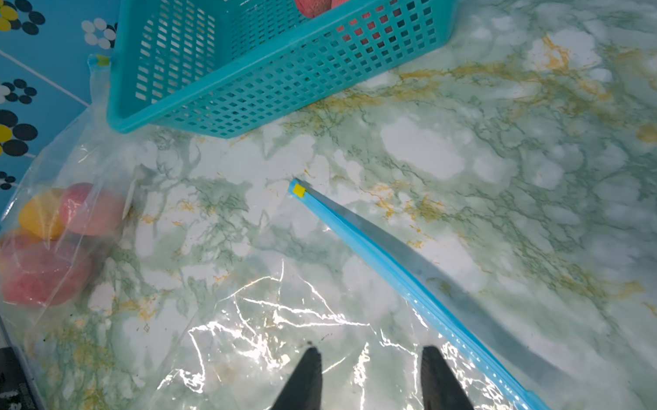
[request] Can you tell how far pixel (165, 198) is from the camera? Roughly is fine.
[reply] 15 in.
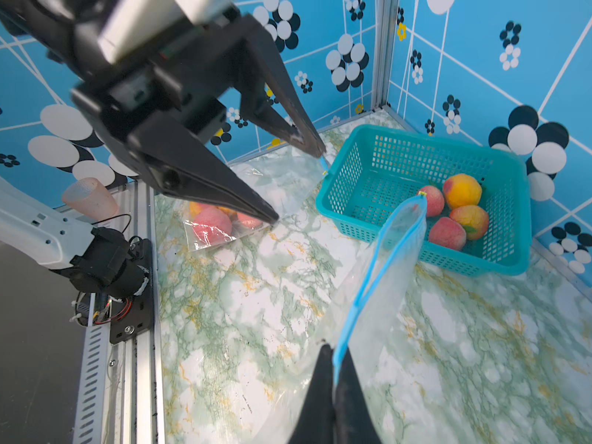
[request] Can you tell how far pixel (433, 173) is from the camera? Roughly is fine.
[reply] 22 in.
